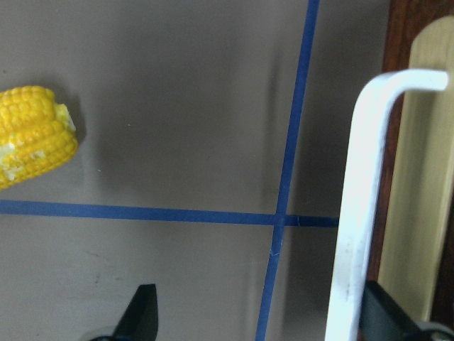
Q: If this image had been mistakenly mirrored left-to-right, on which side of the corn would the white handle appear, right or left?
A: Left
Q: In a frame centered on the corn with image x pointing right, is the x coordinate of the white handle negative or positive?
A: Positive
